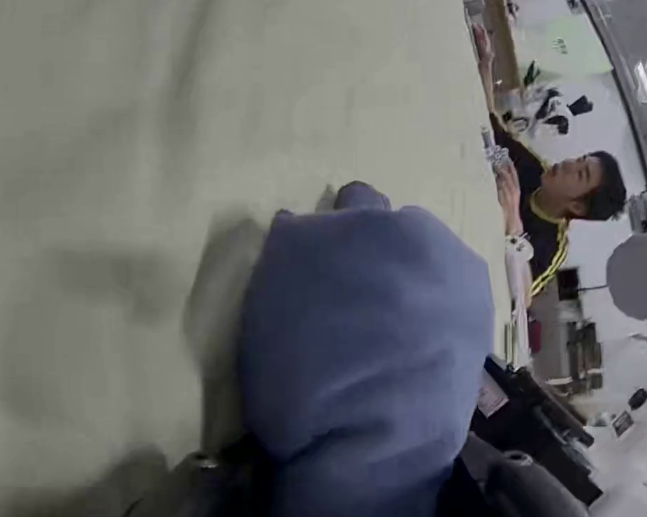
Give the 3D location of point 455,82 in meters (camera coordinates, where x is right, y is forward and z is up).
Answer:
(0.198, 0.547, 0.270)

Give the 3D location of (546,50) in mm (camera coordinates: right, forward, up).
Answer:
(2873, 4215, 2763)

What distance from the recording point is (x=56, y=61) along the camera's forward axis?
6.9cm

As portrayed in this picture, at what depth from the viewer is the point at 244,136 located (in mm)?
132

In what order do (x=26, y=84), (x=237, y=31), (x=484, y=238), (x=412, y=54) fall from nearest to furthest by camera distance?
(x=26, y=84) < (x=237, y=31) < (x=412, y=54) < (x=484, y=238)

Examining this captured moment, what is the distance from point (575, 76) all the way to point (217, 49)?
5.44 meters

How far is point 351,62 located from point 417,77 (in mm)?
159

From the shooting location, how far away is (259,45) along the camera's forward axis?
136 millimetres

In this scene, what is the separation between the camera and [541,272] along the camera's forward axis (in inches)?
39.33

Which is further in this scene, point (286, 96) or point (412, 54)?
point (412, 54)

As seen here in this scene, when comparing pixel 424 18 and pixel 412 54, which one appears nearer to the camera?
pixel 412 54

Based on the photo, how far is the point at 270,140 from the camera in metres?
0.14

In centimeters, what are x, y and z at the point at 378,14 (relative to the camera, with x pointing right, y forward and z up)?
(3.9, 26.4, 18.6)

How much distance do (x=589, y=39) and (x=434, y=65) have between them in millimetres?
5596

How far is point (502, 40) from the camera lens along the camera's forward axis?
5.744 feet

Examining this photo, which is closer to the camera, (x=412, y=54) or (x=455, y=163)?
(x=412, y=54)

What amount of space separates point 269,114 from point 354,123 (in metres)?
0.08

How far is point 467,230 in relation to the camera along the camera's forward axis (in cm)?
45.4

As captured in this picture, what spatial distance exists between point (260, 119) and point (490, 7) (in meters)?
1.98

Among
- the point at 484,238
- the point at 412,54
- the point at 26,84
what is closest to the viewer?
the point at 26,84

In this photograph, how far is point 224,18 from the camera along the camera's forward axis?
119 mm

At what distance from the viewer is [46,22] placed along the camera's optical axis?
0.07 metres

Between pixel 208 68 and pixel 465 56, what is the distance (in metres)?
0.80
